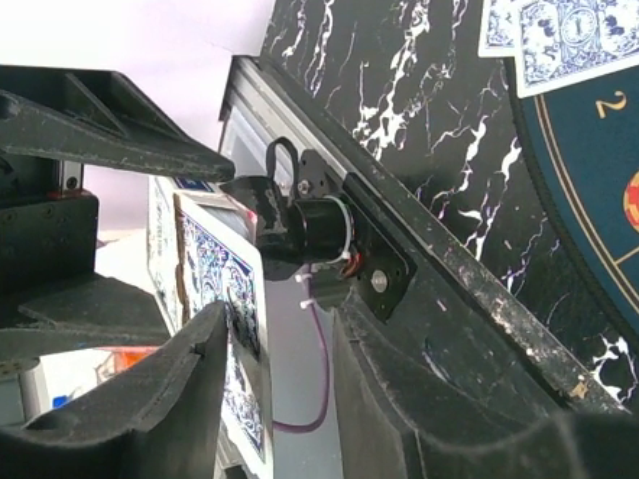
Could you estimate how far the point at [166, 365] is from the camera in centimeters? approx. 9.7 cm
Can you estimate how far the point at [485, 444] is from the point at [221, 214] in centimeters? approx. 12.6 cm
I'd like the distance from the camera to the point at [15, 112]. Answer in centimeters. approx. 18.2 cm
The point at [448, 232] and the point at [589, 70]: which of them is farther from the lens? the point at [448, 232]
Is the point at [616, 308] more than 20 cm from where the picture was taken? yes
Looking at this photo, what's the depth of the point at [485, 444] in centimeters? approx. 4.1 cm
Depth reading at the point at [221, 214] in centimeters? approx. 15.9 cm
